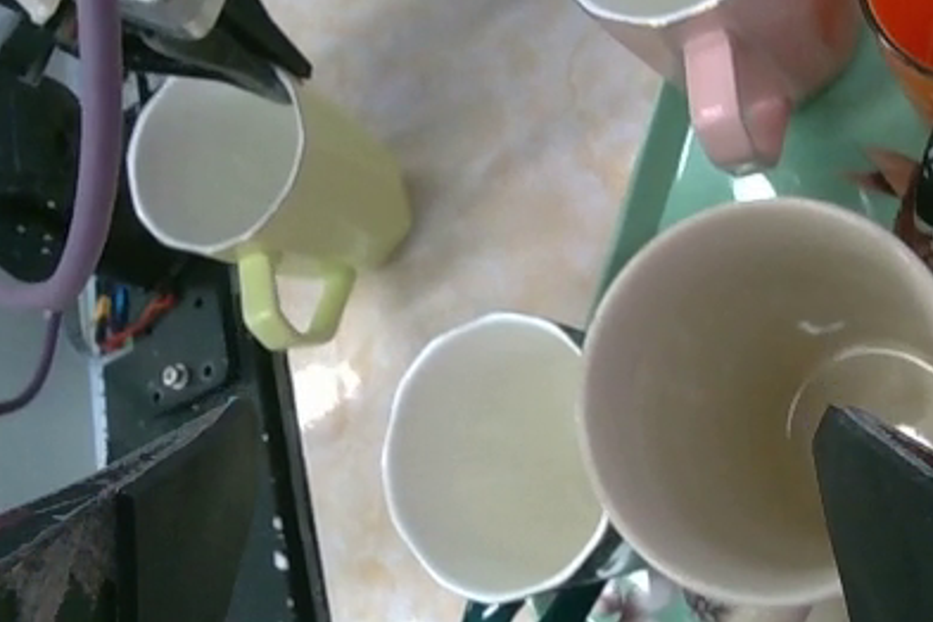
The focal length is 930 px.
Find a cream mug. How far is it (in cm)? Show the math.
Pixel: (207, 150)
Edges: (163, 86), (354, 277)
Apparent size = √((354 - 163)² + (277 - 86)²) = 270 px
Real size ≈ 11.2 cm
Distance = focal length × real size / apparent size = 930 × 11.2 / 270 = 38.6 cm
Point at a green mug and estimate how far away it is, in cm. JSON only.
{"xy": [497, 509], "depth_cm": 28.8}
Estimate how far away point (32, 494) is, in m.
0.547
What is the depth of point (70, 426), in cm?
54.8
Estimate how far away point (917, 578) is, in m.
0.110
